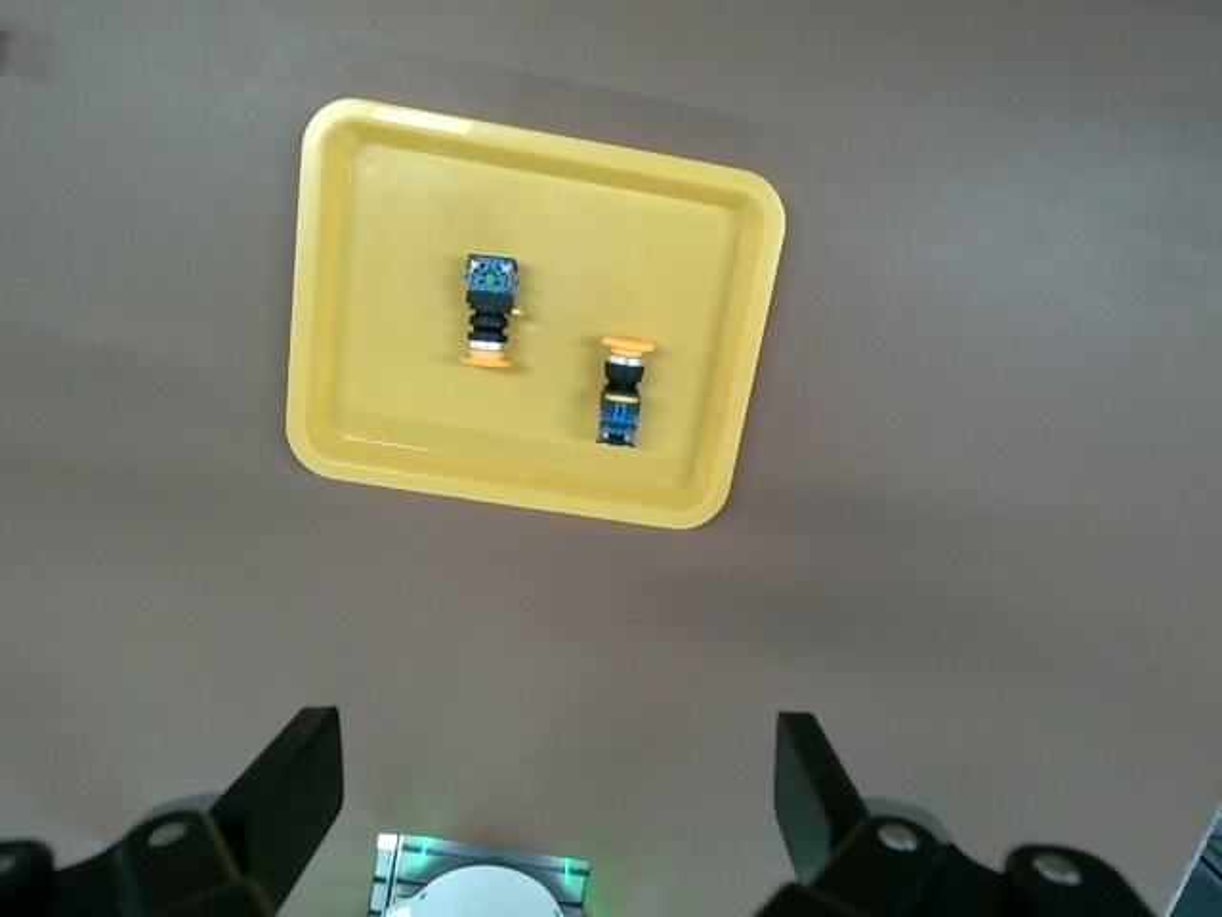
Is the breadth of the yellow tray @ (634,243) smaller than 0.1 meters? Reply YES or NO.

NO

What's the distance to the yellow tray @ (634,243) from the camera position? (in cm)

Around 54.2 centimeters.

